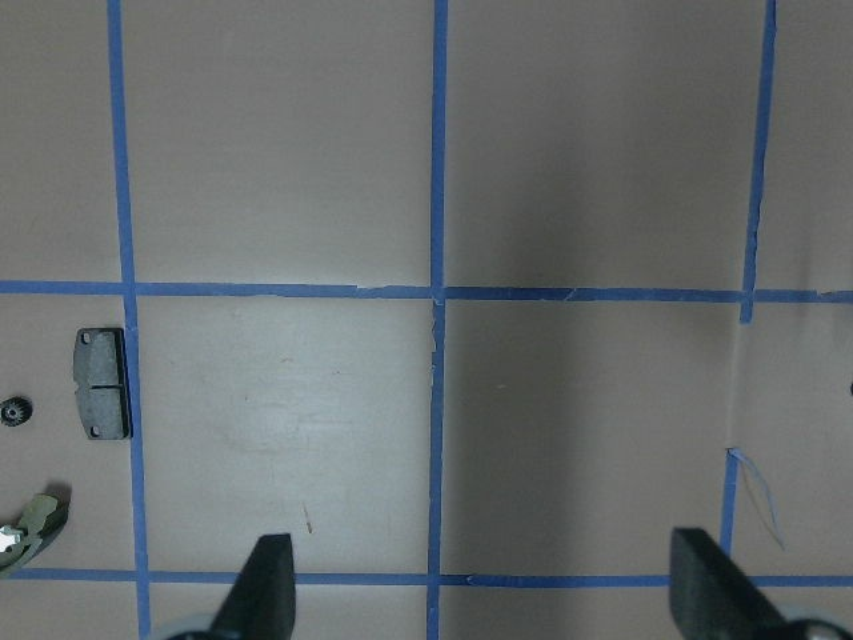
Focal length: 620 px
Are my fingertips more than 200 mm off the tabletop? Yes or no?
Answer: Yes.
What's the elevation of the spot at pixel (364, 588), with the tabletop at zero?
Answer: Roughly 0 mm.
